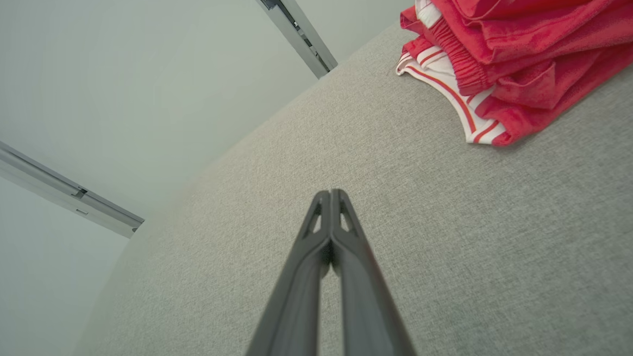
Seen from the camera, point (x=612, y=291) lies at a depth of 11.7 centimeters.
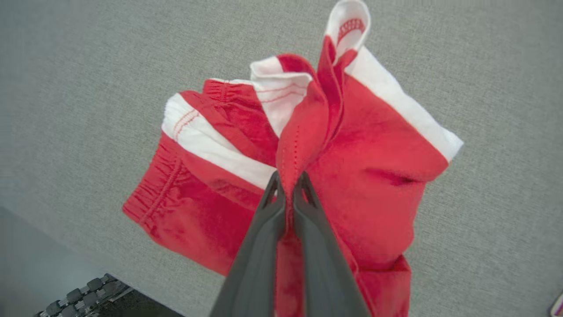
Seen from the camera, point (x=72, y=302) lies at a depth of 36.7 centimeters.
